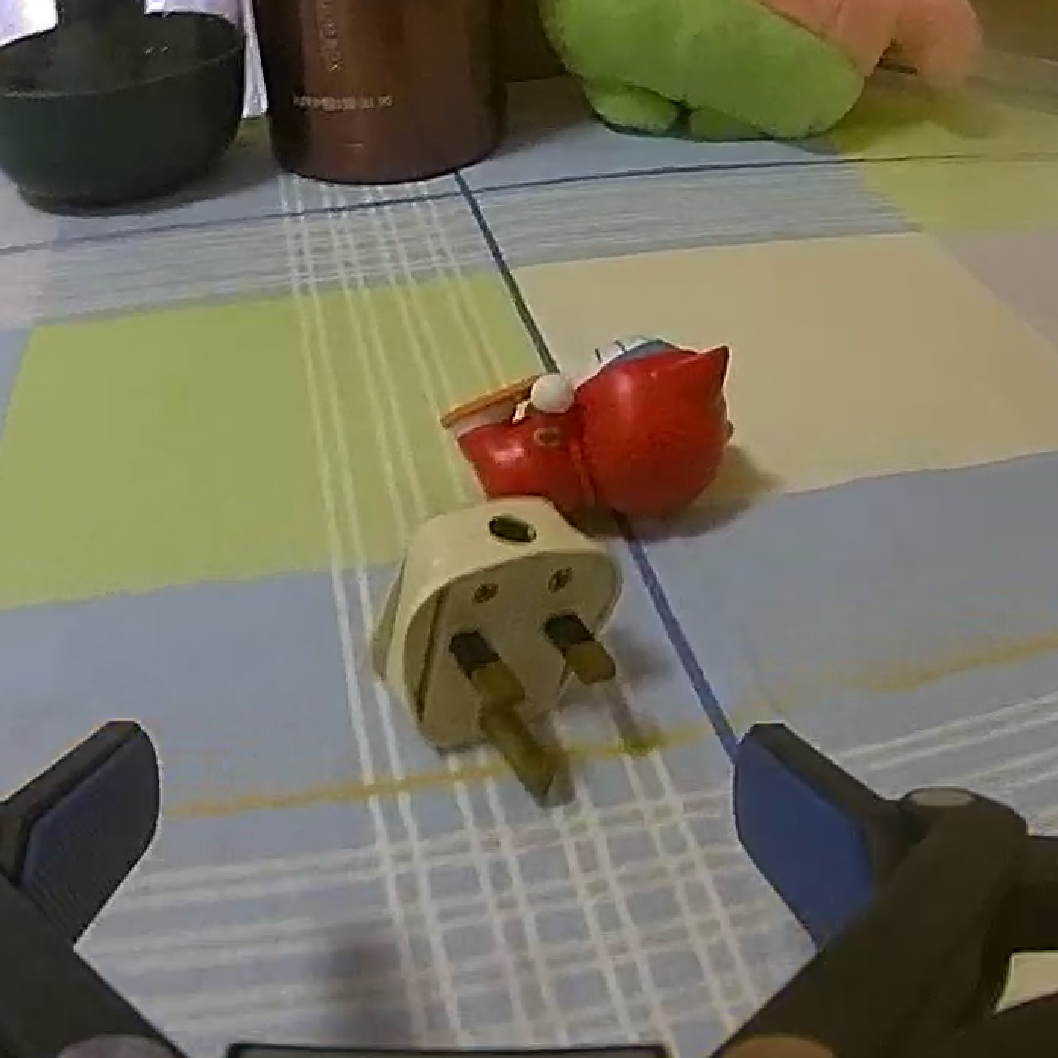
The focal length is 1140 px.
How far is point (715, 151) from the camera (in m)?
0.485
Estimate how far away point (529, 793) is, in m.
0.225
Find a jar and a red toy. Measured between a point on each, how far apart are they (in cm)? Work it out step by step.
Jar: at (103, 11), depth ≈ 44.2 cm
Red toy: at (635, 436), depth ≈ 26.7 cm
Offset across the image ≈ 26.7 cm
Depth offset = 44.2 - 26.7 = 17.5 cm
Distance = sqrt(offset across the image^2 + depth offset^2) = sqrt(26.7^2 + 17.5^2) = 31.9 cm
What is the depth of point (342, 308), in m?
0.390
